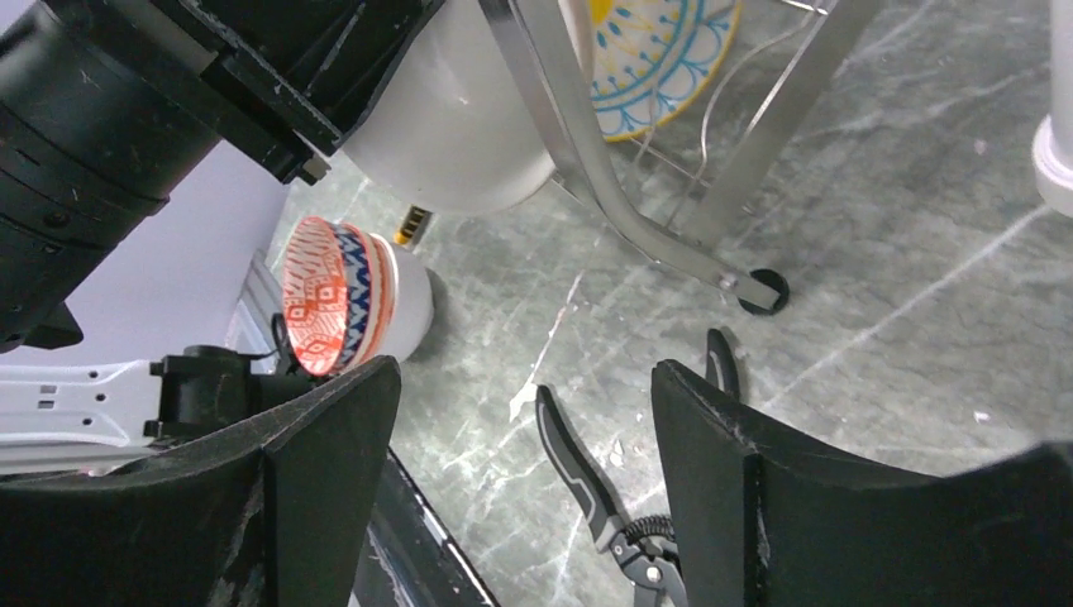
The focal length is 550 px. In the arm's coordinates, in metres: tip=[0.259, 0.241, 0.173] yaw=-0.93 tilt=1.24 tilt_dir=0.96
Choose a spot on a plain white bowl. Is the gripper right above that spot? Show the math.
Plain white bowl: pixel (411, 319)
Where the gripper would land: (765, 398)
Error right in the picture ≈ -0.247 m
Error up in the picture ≈ 0.068 m
Picture right, in the arm's axes = (cos(yaw), sin(yaw)) = (cos(-0.93), sin(-0.93)) = (0.598, -0.802)
Picture up, in the arm's axes = (-sin(yaw), cos(yaw)) = (0.802, 0.598)
Move = error right * picture right + error up * picture up = -0.247 * (0.598, -0.802) + 0.068 * (0.802, 0.598) = (-0.093, 0.239) m
Target = tip + move = (0.259, 0.241) + (-0.093, 0.239) = (0.166, 0.480) m
Length of the move = sqrt((-0.093)^2 + 0.239^2) = 0.256 m
Lined up (within 0.02 m)? 0.256 >= 0.02, so no
